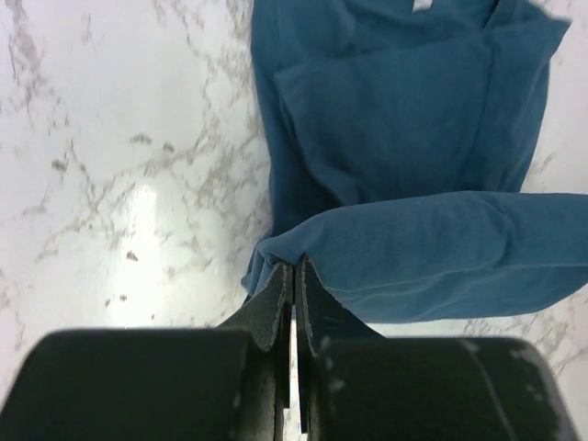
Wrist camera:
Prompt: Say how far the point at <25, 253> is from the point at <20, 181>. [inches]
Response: 2.1 inches

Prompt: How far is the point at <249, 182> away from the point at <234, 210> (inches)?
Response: 1.0 inches

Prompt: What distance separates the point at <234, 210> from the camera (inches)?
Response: 11.6 inches

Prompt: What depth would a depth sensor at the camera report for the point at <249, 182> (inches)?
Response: 11.6 inches

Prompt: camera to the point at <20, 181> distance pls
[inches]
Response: 10.3 inches

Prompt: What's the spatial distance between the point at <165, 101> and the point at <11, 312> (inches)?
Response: 7.8 inches

